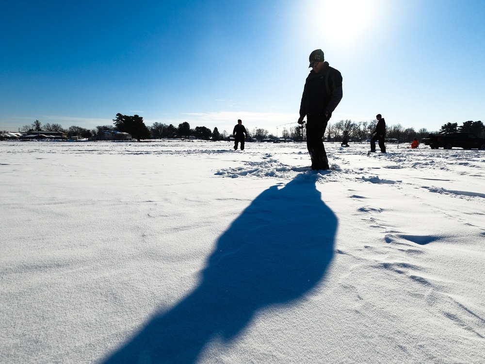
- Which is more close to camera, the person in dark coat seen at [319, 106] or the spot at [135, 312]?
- I'd say the spot at [135, 312].
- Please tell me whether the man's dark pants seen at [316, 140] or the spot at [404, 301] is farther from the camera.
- I'd go with the man's dark pants seen at [316, 140].
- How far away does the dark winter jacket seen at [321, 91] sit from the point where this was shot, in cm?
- Roughly 395.6 centimetres from the viewpoint.
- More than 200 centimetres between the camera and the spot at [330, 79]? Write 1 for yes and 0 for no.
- 1
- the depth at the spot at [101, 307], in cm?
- I'd say 135.6 centimetres.
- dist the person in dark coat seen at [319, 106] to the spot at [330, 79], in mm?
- Roughly 378 millimetres.
